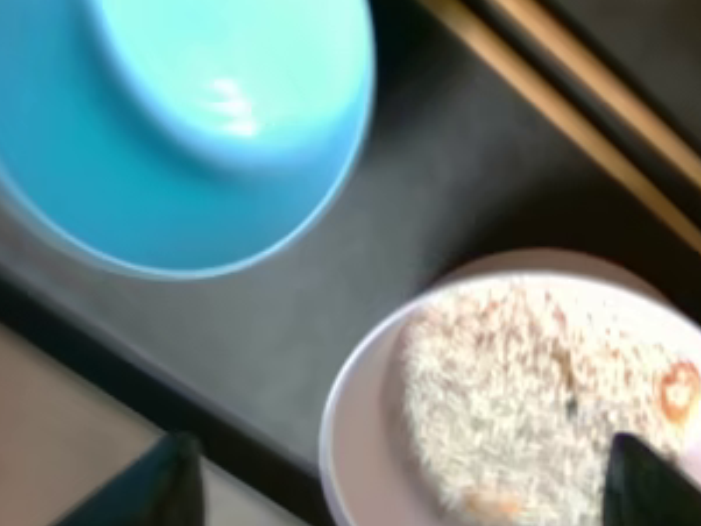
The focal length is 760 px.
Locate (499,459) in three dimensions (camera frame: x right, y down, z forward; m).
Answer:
(0.048, 0.063, 0.244)

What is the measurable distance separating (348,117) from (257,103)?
1.44 inches

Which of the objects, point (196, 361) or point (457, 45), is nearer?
point (457, 45)

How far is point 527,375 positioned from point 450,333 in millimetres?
27

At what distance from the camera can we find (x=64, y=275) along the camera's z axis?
0.270 m

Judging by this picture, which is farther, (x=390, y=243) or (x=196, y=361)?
(x=196, y=361)

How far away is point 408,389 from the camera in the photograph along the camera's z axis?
249 millimetres

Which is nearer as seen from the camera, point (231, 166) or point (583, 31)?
point (583, 31)

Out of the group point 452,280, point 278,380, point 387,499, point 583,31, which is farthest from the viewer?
point 278,380

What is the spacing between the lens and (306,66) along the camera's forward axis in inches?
8.53

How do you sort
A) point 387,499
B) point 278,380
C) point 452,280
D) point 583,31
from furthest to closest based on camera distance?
point 278,380
point 387,499
point 452,280
point 583,31

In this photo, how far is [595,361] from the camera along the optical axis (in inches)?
8.74

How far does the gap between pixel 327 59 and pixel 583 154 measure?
7.7cm

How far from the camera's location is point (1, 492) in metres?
0.322

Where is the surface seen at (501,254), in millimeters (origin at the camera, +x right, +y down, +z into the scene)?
(46, -3, 226)

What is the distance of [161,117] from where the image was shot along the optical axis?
9.25 inches

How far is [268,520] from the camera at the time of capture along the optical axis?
0.954 ft

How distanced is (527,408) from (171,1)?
0.535ft

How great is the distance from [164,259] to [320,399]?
84 millimetres

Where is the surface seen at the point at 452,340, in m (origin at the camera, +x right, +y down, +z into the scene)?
(0.032, 0.024, 0.236)

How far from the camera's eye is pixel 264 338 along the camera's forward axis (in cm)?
25.9

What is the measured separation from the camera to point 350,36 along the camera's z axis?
0.679 ft

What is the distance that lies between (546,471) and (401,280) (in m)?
0.076
